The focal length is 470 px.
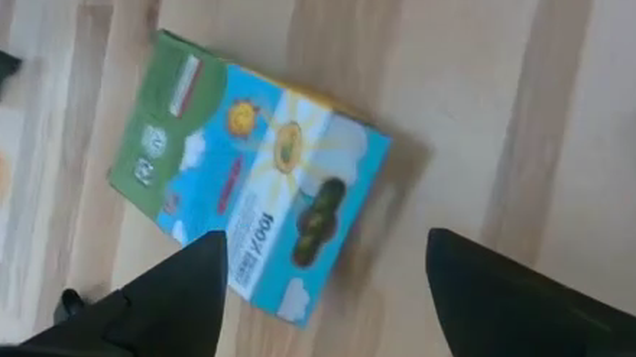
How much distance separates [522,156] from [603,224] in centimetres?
2.7

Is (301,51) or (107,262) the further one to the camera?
(107,262)

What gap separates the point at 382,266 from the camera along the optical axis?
0.535ft

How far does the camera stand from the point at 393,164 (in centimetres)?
16.2

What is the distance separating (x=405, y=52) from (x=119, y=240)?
6.98 inches

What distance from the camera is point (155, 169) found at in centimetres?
18.4

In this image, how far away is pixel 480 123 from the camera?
0.147 m

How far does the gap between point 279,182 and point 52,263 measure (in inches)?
8.14

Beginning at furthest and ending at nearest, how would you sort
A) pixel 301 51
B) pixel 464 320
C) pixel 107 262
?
1. pixel 107 262
2. pixel 301 51
3. pixel 464 320

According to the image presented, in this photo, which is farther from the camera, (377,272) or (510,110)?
(377,272)

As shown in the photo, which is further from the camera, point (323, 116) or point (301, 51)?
point (301, 51)

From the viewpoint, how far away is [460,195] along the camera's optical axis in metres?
0.150

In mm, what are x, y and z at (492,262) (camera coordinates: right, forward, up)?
(32, 88, -15)

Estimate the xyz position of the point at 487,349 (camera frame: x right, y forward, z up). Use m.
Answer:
(0.029, 0.083, -0.029)

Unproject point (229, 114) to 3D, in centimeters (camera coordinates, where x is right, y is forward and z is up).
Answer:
(-3.2, 16.5, 2.3)

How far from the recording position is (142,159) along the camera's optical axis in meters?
0.189

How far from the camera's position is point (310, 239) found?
149mm

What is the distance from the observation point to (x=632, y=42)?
12.7 cm

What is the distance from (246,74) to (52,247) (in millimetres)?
202

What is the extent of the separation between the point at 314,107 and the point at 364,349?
86mm

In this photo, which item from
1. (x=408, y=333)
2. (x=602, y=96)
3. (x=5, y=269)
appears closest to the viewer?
(x=602, y=96)

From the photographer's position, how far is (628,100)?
0.416ft
